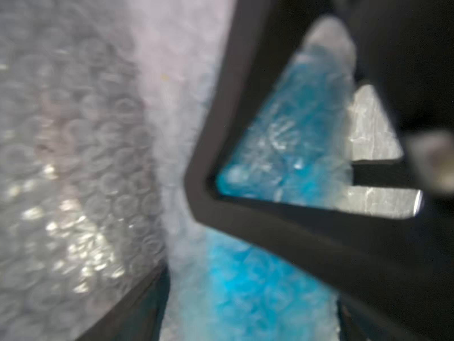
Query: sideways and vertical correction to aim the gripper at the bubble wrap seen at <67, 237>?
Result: left 7.1 cm; up 3.0 cm
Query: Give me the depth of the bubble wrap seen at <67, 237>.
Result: 7.7 cm
